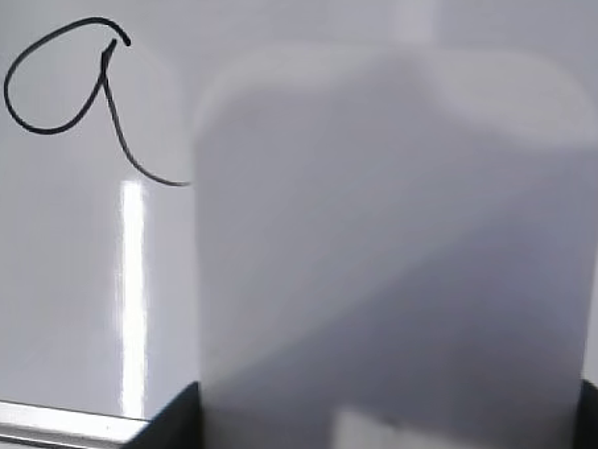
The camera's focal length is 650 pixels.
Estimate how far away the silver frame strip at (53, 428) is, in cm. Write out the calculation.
Real size ≈ 1.8 cm
Edges: (51, 446), (57, 408)
Size in the image = √((57 − 51)² + (446 − 408)²) = 38 px
Depth = focal length × real size / size in the image = 650 × 1.8 / 38 = 30.8 cm
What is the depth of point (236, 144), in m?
0.093
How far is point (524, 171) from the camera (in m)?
0.094
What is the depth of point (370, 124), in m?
0.092
